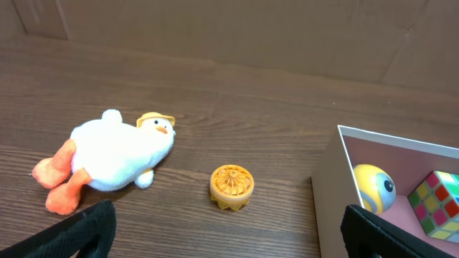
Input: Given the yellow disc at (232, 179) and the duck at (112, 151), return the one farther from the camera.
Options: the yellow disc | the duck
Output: the yellow disc
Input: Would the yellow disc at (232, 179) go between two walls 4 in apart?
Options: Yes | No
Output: Yes
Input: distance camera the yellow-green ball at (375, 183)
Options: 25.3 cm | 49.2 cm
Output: 25.3 cm
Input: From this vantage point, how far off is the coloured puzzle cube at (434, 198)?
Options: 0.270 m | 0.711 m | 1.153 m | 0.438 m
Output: 0.270 m
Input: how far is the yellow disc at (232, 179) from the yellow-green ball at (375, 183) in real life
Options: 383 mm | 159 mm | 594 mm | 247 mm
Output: 159 mm
